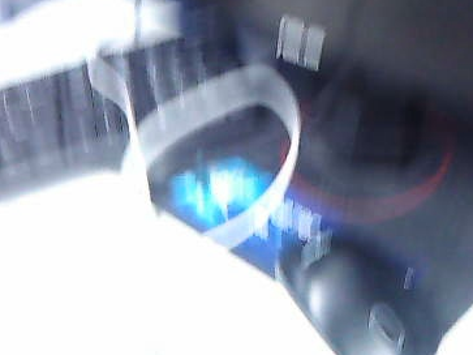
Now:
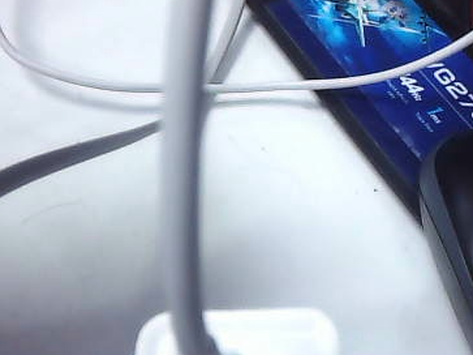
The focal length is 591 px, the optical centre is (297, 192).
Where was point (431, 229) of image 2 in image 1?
[295, 297]
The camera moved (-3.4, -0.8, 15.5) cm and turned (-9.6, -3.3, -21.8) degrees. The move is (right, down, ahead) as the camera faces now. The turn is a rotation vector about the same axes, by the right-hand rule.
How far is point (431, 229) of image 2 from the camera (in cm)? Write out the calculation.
Same point in image 1: (295, 297)
Lens distortion: small
Corrected for the turn = (295, 297) rotated by (9.6, 3.3, 21.8) degrees = (308, 197)
Shift in x = 308 - 431 = -123 px
Pixels from centre = 308 - 297 = 11 px
Depth = (focal length * move right - pixels from centre * move ahead) / shift = (591 * (-3.4) - 11 * 15.5) / (-123) = (-2009.4 - 170.5) / (-123) = -2179.9 / (-123) = 17.7 cm
